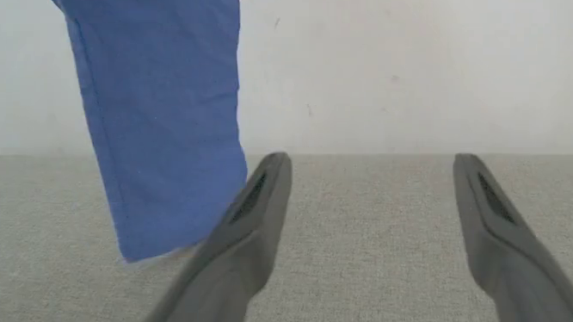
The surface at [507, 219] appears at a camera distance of 8.4 centimeters.
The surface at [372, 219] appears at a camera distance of 35.7 centimeters.
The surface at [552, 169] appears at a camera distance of 39.1 centimeters.
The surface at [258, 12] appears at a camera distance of 56.9 centimeters.
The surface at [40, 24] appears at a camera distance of 66.4 centimeters.
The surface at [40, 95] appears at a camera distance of 72.3 centimeters.
